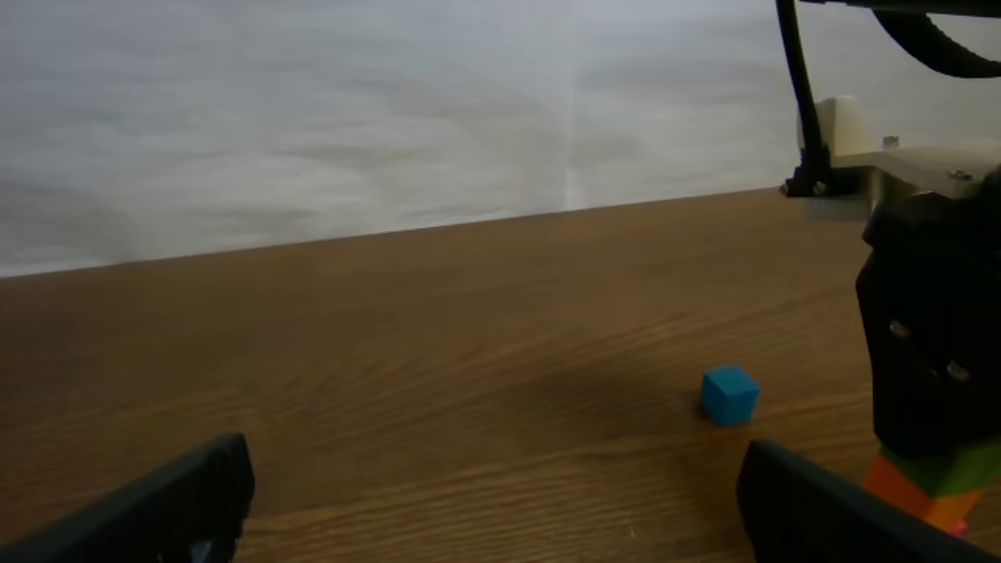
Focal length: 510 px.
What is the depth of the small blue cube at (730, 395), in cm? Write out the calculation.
True span ≈ 3.9 cm
Opposite edges: (730, 366), (730, 424)
Span in the image = 424 - 366 = 58 px
Depth = focal length · true span / span in the image = 510 · 3.9 / 58 = 34.3 cm
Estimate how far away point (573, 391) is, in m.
0.37
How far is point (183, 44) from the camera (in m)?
0.49
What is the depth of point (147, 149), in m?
0.52
